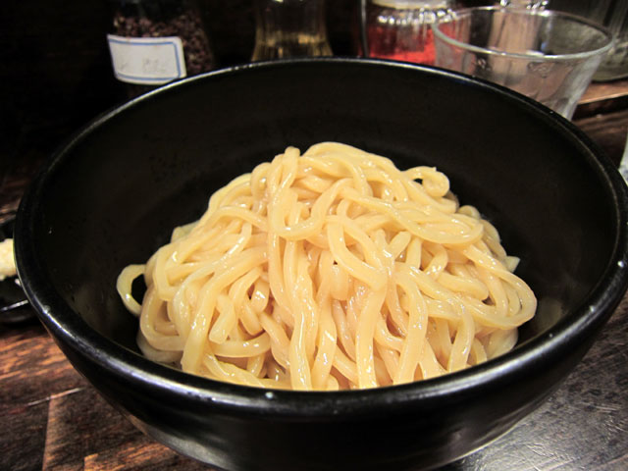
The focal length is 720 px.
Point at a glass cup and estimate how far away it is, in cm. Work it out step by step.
Pixel: (525, 50)
Opposite edges: (435, 34), (598, 64)
Apparent span = √((598 - 435)² + (64 - 34)²) = 166 px
Real span ≈ 7.7 cm
Depth = focal length · real span / apparent span = 720 · 7.7 / 166 = 33.4 cm
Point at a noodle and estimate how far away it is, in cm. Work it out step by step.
Pixel: (329, 278)
Opposite edges: (117, 287), (511, 272)
Apparent span = √((511 - 117)² + (287 - 272)²) = 394 px
Real span ≈ 13.4 cm
Depth = focal length · real span / apparent span = 720 · 13.4 / 394 = 24.5 cm
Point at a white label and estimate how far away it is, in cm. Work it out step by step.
Pixel: (147, 59)
Opposite edges: (111, 55), (184, 63)
Apparent span = √((184 - 111)² + (63 - 55)²) = 73 px
Real span ≈ 3.5 cm
Depth = focal length · real span / apparent span = 720 · 3.5 / 73 = 34.5 cm
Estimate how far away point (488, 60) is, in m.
0.317
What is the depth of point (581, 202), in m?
0.232
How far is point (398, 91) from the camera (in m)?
0.282
